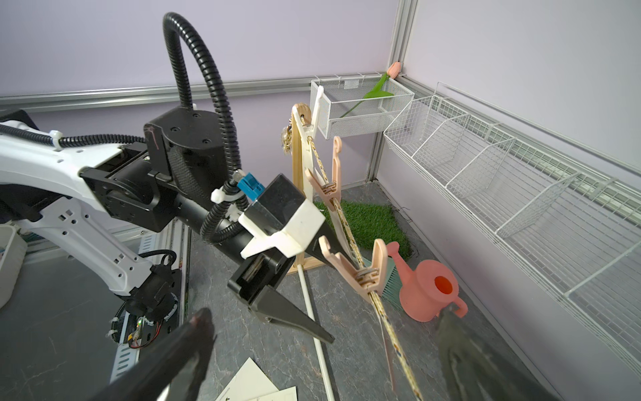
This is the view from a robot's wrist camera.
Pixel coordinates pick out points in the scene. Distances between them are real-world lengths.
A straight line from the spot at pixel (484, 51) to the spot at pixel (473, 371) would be 62.2 cm long.
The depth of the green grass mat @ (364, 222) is 72.4 cm.
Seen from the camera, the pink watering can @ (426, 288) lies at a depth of 49.0 cm.
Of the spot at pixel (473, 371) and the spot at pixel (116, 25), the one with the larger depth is the spot at pixel (116, 25).
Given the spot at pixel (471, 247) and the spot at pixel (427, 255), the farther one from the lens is the spot at pixel (427, 255).
